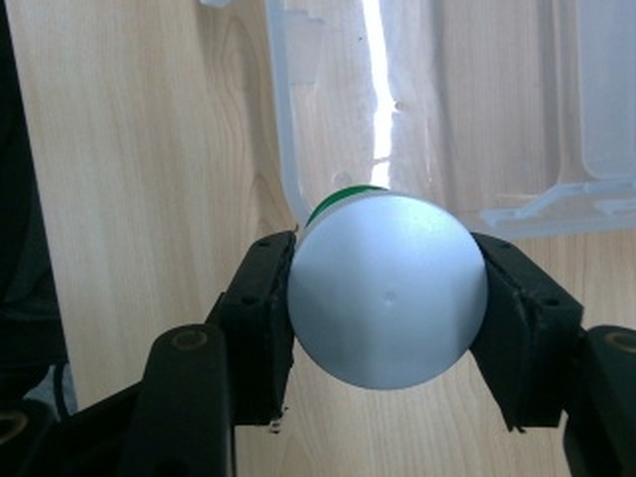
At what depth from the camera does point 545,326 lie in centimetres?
6.8

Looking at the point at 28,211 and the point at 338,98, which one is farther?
the point at 28,211

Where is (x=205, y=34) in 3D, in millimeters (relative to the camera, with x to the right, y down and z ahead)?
(-68, -125, 267)

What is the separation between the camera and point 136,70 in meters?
0.268

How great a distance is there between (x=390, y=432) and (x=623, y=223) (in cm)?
21.7

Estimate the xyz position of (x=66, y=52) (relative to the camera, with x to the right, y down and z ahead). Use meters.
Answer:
(-0.151, -0.112, 0.266)

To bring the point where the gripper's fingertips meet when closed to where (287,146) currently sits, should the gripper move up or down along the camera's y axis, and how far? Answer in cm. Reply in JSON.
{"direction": "up", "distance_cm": 6.5}

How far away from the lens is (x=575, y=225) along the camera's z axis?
28.6 cm

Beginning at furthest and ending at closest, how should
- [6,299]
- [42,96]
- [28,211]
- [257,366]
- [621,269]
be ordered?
1. [6,299]
2. [28,211]
3. [621,269]
4. [42,96]
5. [257,366]

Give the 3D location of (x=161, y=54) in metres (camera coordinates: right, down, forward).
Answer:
(-0.095, -0.112, 0.268)

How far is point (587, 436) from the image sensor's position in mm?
64

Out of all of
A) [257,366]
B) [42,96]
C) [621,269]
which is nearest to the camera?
[257,366]

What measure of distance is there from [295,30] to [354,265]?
0.228 meters

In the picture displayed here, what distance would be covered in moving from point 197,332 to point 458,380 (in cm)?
26.2

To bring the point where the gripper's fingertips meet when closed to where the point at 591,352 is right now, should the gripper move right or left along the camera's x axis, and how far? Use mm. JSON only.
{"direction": "right", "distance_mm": 27}

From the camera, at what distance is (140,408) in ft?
0.185

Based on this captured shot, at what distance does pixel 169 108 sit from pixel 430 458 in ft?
0.950

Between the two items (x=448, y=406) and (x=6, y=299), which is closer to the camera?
(x=448, y=406)

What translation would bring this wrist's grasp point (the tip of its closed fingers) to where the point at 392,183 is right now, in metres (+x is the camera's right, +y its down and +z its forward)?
(0.034, -0.042, 0.167)

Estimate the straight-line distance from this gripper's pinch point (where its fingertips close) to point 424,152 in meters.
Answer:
0.186

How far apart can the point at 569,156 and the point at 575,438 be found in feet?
0.872

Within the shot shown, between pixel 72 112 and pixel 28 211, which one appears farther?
pixel 28 211

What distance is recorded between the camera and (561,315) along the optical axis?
0.223 ft

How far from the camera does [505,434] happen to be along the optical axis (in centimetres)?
29.7

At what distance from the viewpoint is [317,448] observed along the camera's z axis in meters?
0.292

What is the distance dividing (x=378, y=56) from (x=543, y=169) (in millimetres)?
133

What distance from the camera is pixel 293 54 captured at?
0.884 ft
